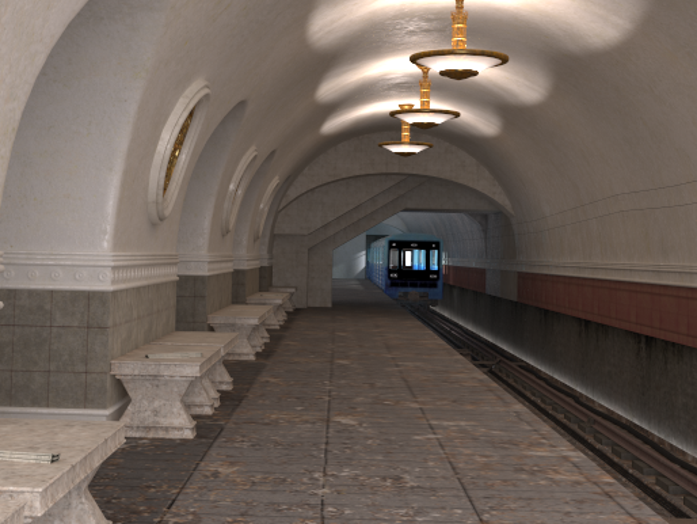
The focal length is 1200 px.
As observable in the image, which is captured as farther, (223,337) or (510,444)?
(223,337)

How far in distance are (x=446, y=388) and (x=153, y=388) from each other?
4.17 meters

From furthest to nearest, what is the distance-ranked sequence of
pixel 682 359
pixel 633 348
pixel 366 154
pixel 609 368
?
pixel 366 154 > pixel 609 368 > pixel 633 348 > pixel 682 359

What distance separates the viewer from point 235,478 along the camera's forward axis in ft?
22.2

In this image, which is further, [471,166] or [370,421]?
[471,166]

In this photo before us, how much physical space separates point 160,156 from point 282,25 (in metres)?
2.40

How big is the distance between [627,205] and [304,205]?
468 inches

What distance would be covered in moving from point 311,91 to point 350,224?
1262 centimetres

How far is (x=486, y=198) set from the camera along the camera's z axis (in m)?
27.5

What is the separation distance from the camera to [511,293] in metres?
28.3

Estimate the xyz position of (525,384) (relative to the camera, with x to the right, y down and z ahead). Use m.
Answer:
(3.09, 2.13, 21.49)

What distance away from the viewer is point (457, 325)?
41.2 metres

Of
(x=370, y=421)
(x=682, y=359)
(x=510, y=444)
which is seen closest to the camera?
(x=510, y=444)

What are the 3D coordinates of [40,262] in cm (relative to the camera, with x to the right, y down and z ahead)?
(-207, 1, 800)

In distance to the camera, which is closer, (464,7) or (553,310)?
(464,7)

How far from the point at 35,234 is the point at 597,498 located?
399cm

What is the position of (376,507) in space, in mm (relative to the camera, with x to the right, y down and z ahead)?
(135, 1213, 6130)

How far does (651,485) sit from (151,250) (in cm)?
606

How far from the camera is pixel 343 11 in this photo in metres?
12.1

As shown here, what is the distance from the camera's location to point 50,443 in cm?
463

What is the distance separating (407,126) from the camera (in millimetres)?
21805

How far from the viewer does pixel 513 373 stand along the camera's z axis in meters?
23.4

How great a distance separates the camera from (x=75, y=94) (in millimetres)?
7775
